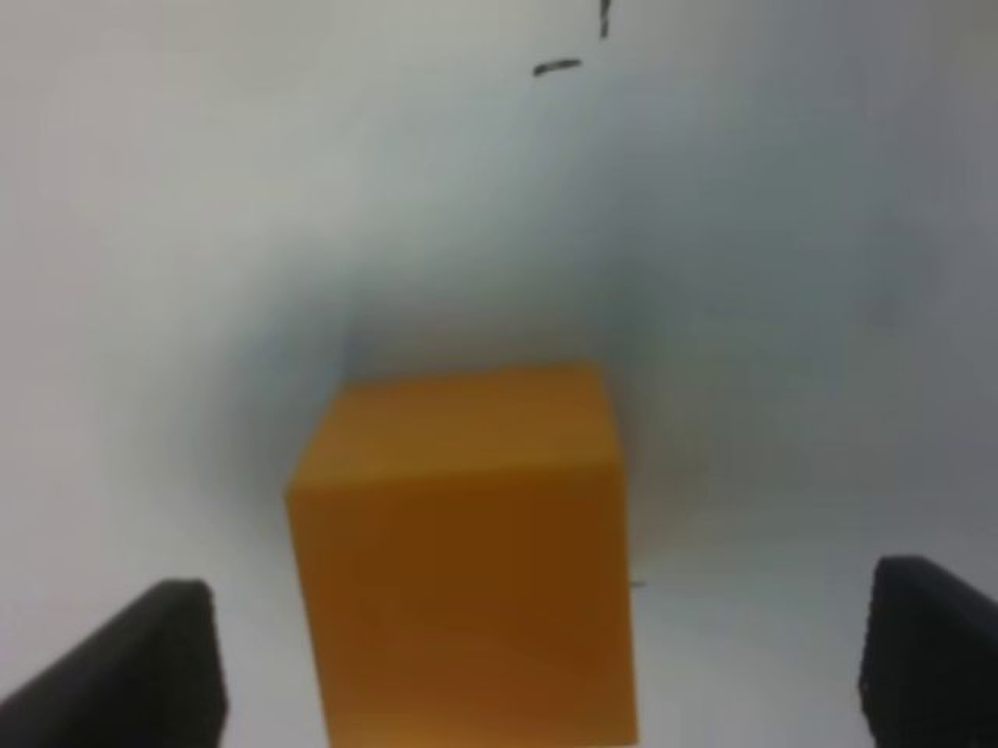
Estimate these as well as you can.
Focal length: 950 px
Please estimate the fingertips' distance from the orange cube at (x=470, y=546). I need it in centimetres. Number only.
1.1
